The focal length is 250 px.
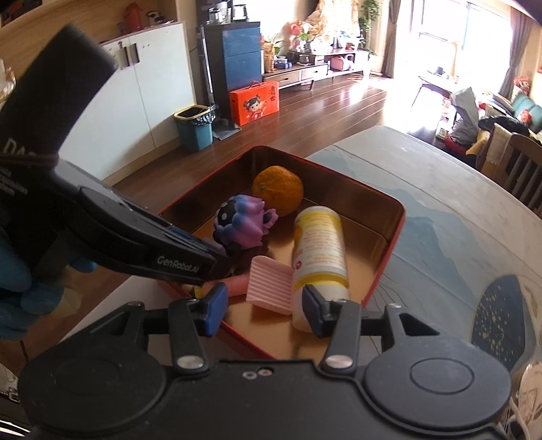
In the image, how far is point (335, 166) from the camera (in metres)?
0.362

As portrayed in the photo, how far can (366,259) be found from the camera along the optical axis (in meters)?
0.245

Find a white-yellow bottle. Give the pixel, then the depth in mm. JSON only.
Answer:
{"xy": [320, 247], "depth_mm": 200}

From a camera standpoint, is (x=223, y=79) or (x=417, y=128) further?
(x=417, y=128)

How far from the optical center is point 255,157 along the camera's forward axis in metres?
0.287

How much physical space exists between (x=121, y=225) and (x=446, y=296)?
29.0 centimetres

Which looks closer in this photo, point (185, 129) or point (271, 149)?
point (271, 149)

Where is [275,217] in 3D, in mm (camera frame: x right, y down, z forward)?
(9, -13, 234)

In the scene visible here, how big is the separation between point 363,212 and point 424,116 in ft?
10.457

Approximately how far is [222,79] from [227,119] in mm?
358

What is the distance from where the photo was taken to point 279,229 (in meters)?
0.274

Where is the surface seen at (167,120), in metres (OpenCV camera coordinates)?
(-0.720, -0.812, 1.619)

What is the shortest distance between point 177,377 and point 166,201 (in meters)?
1.484

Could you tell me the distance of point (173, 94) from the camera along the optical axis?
1523 millimetres

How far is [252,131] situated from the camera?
6.437ft

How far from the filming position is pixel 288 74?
7.287ft

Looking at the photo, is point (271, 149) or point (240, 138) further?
point (240, 138)

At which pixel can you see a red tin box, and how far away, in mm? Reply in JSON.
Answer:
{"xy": [389, 252], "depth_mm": 181}

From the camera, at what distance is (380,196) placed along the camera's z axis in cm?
22.9

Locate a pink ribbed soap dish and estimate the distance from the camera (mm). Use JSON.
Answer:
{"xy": [269, 286], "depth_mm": 197}
